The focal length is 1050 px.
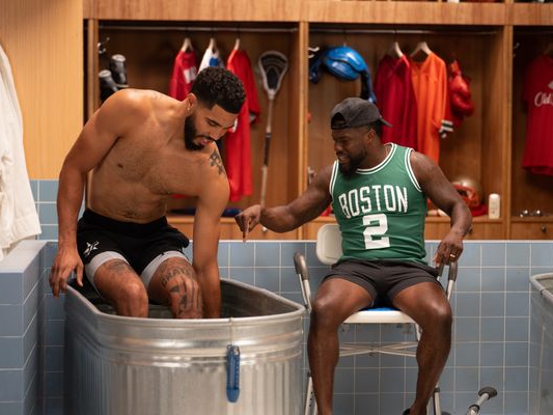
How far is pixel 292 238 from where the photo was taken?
635 centimetres

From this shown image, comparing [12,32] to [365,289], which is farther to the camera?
[12,32]

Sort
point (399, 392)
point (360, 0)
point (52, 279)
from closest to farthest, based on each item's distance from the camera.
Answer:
point (52, 279), point (399, 392), point (360, 0)

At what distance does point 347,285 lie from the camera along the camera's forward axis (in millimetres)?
3810

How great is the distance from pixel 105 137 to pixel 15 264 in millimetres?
521

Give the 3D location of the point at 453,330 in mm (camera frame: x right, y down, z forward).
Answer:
(727, 504, 4294)

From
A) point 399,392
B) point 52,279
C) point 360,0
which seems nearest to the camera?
point 52,279

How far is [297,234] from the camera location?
633cm

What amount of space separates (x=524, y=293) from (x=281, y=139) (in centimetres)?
287

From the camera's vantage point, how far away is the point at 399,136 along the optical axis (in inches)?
259

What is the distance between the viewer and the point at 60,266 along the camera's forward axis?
3.43m

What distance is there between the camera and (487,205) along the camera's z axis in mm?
6706

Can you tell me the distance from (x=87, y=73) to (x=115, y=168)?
2657 mm

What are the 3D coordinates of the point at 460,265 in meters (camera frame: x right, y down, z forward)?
(0.75, 0.23, 4.27)

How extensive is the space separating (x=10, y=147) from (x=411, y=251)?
70.8 inches

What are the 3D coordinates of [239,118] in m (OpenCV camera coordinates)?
(-0.23, -0.54, 6.38)

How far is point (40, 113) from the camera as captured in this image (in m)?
4.65

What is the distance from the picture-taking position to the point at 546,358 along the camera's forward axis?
377cm

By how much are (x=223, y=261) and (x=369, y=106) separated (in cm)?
85

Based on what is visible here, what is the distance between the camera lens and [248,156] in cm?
650

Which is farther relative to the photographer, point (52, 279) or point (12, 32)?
point (12, 32)

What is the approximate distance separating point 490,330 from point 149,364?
1816 mm

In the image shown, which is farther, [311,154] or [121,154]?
[311,154]
